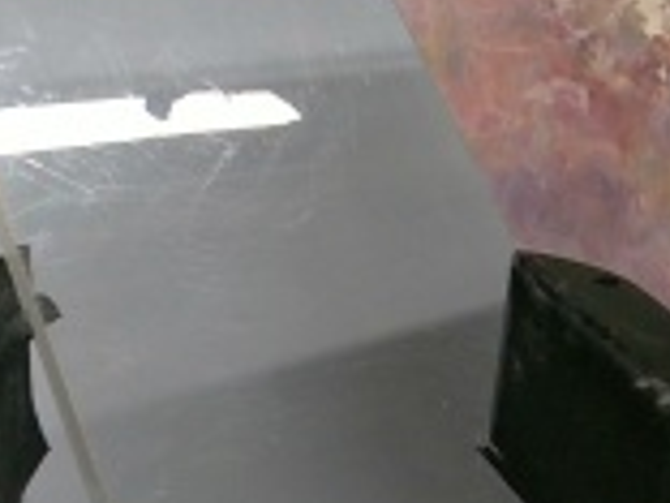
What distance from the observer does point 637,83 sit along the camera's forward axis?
0.554ft

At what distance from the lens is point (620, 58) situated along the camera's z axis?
0.170 meters

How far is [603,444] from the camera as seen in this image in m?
0.092

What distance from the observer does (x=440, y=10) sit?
150 mm

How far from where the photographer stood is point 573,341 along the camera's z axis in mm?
98

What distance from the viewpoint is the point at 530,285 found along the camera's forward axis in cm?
10.6

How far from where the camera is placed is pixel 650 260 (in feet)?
0.477

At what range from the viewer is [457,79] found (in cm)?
14.4
